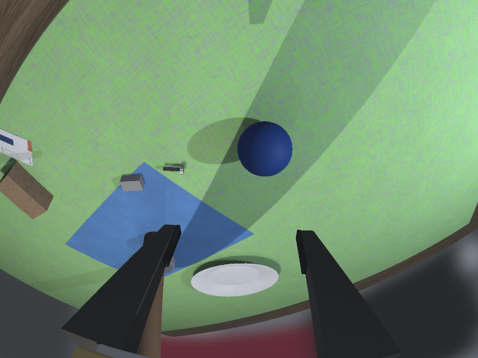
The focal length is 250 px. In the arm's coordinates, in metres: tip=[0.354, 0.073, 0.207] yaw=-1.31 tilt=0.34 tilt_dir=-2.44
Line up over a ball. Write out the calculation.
Ball: pixel (264, 149)
Spot straight below the gripper: (226, 95)
Offset right in the picture ≈ 0.038 m
Offset up in the picture ≈ -0.037 m
Picture right, in the arm's axes = (cos(yaw), sin(yaw)) = (cos(-1.31), sin(-1.31)) = (0.258, -0.966)
Picture up, in the arm's axes = (-sin(yaw), cos(yaw)) = (0.966, 0.258)
Move = offset right * picture right + offset up * picture up = 0.038 * (0.258, -0.966) + (-0.037) * (0.966, 0.258) = (-0.026, -0.046) m
New position = tip + move = (0.354, 0.073) + (-0.026, -0.046) = (0.328, 0.027) m
Distance to move = sqrt((-0.026)^2 + (-0.046)^2) = 0.053 m
Lined up before moving (within 0.02 m)? 0.053 >= 0.02, so no
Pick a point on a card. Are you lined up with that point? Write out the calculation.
Card: pixel (15, 147)
Spot straight below the gripper: (226, 95)
Offset right in the picture ≈ -0.348 m
Offset up in the picture ≈ -0.037 m
Picture right, in the arm's axes = (cos(yaw), sin(yaw)) = (cos(-1.31), sin(-1.31)) = (0.258, -0.966)
Picture up, in the arm's axes = (-sin(yaw), cos(yaw)) = (0.966, 0.258)
Move = offset right * picture right + offset up * picture up = -0.348 * (0.258, -0.966) + (-0.037) * (0.966, 0.258) = (-0.126, 0.327) m
New position = tip + move = (0.354, 0.073) + (-0.126, 0.327) = (0.228, 0.400) m
Distance to move = sqrt((-0.126)^2 + 0.327^2) = 0.350 m
Lined up (within 0.02 m)? 0.350 >= 0.02, so no
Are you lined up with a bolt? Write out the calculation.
Bolt: pixel (175, 169)
Spot straight below the gripper: (226, 95)
Offset right in the picture ≈ -0.076 m
Offset up in the picture ≈ -0.102 m
Picture right, in the arm's axes = (cos(yaw), sin(yaw)) = (cos(-1.31), sin(-1.31)) = (0.258, -0.966)
Picture up, in the arm's axes = (-sin(yaw), cos(yaw)) = (0.966, 0.258)
Move = offset right * picture right + offset up * picture up = -0.076 * (0.258, -0.966) + (-0.102) * (0.966, 0.258) = (-0.118, 0.047) m
New position = tip + move = (0.354, 0.073) + (-0.118, 0.047) = (0.236, 0.120) m
Distance to move = sqrt((-0.118)^2 + 0.047^2) = 0.127 m
Lined up (within 0.02 m)? 0.127 >= 0.02, so no
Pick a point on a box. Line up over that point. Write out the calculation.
Box: pixel (25, 191)
Spot straight below the gripper: (226, 95)
Offset right in the picture ≈ -0.349 m
Offset up in the picture ≈ -0.104 m
Picture right, in the arm's axes = (cos(yaw), sin(yaw)) = (cos(-1.31), sin(-1.31)) = (0.258, -0.966)
Picture up, in the arm's axes = (-sin(yaw), cos(yaw)) = (0.966, 0.258)
Move = offset right * picture right + offset up * picture up = -0.349 * (0.258, -0.966) + (-0.104) * (0.966, 0.258) = (-0.191, 0.310) m
New position = tip + move = (0.354, 0.073) + (-0.191, 0.310) = (0.163, 0.383) m
Distance to move = sqrt((-0.191)^2 + 0.310^2) = 0.364 m
Lined up before moving (within 0.02 m)? 0.364 >= 0.02, so no
